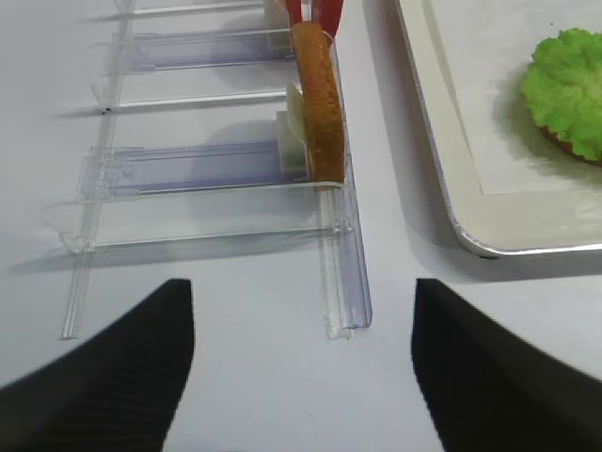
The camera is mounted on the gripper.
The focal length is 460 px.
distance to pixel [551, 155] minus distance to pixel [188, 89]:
-0.05 m
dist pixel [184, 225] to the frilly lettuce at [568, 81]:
0.27 m
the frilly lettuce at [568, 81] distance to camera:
0.30 m
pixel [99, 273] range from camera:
0.30 m
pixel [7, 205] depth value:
0.33 m
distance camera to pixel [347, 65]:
0.37 m
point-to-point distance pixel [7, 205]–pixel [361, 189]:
0.25 m
